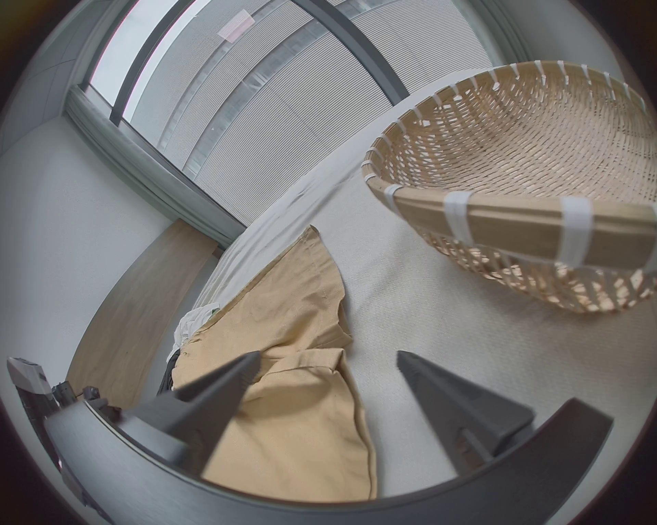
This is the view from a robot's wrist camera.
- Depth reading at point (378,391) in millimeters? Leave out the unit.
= 96
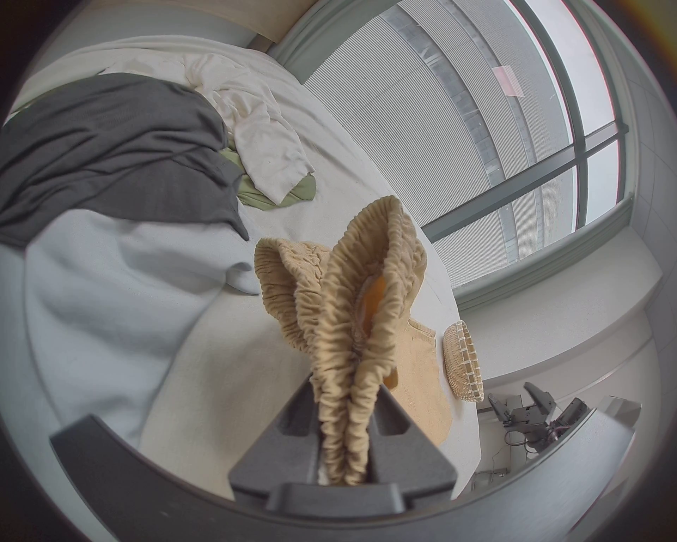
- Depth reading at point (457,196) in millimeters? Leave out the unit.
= 1158
